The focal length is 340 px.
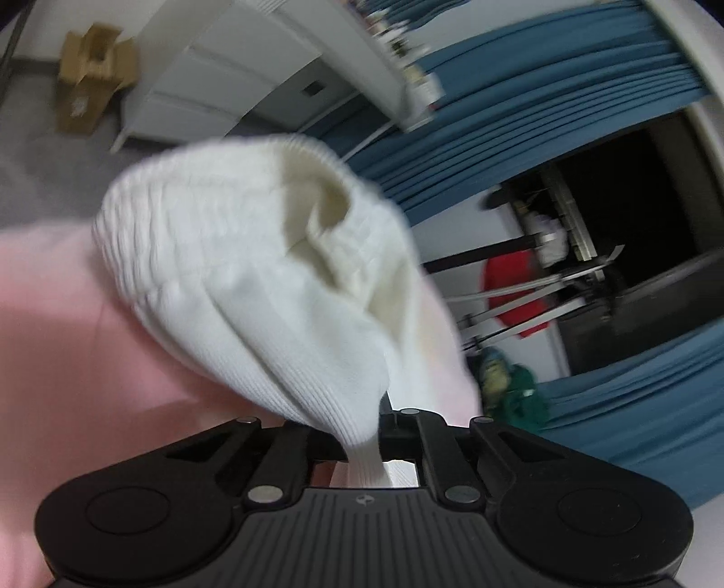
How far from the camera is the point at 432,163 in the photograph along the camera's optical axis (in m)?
1.675

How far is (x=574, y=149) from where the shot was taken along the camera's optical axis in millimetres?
1473

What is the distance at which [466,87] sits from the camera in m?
1.492

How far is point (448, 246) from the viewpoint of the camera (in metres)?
1.799

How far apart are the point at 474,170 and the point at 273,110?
1143 mm

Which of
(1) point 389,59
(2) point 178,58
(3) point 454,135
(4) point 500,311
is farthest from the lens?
(3) point 454,135

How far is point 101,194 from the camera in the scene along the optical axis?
29.40 inches

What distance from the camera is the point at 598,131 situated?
127.1 cm

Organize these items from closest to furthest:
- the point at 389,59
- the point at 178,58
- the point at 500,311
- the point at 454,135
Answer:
the point at 178,58, the point at 389,59, the point at 500,311, the point at 454,135

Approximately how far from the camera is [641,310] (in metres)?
1.503

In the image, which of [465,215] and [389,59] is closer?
[389,59]

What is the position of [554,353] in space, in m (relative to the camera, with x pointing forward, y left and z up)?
(1.668, -1.052, -0.201)

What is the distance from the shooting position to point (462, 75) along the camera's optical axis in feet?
4.850

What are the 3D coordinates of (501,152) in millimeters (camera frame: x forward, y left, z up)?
(1522, -718, 860)

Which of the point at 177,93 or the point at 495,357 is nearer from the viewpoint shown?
the point at 177,93

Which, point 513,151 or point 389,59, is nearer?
point 389,59

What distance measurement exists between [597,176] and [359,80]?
1499 millimetres

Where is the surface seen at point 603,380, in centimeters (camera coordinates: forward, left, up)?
(146.8, -128.0, -33.7)

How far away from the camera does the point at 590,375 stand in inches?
59.92

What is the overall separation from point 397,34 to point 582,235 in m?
1.569

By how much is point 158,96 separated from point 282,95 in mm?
941

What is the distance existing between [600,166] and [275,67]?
1840 mm

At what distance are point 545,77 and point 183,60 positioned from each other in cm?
173.6
